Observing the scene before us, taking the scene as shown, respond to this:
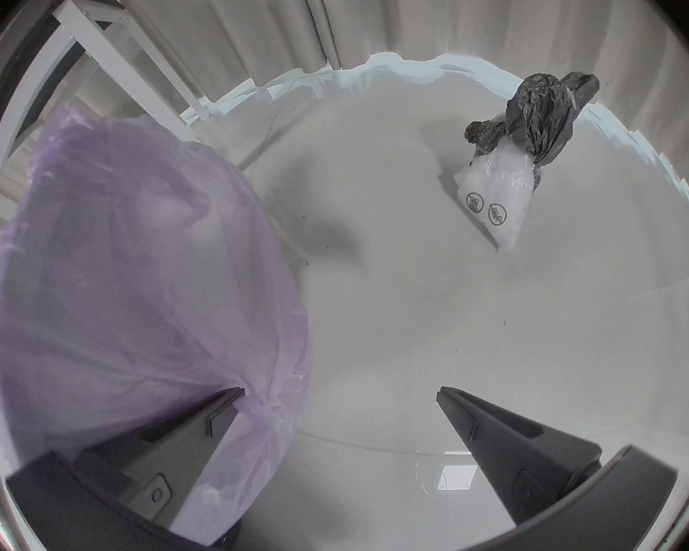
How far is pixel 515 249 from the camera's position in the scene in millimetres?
219

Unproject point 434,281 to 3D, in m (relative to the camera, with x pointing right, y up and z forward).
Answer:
(0.103, -0.006, 0.228)

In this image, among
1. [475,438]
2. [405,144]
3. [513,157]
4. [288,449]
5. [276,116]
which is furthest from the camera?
[276,116]

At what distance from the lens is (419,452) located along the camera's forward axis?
176mm

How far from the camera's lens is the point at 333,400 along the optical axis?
0.697ft

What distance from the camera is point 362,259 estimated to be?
25.2 cm

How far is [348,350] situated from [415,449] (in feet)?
0.451

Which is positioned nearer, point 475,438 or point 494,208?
point 475,438

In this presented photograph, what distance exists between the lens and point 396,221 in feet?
0.846

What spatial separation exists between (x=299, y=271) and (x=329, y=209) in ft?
0.309

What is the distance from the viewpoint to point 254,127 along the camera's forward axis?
389 mm

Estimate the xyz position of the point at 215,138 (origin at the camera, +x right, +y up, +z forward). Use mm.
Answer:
(-312, 341, 411)

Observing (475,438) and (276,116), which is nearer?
(475,438)

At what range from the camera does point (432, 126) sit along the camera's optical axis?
29.6 cm

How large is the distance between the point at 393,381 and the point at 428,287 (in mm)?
112

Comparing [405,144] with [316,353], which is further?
[405,144]

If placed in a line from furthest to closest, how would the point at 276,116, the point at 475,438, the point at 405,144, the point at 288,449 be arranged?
the point at 276,116 > the point at 405,144 > the point at 288,449 > the point at 475,438

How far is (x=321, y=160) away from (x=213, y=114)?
0.494m

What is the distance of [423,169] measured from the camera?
0.897 feet

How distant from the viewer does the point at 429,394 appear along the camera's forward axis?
195 mm

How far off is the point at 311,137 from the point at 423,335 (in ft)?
1.192

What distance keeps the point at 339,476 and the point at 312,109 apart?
60.8 cm

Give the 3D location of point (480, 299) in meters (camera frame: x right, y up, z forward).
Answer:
(0.154, -0.026, 0.212)
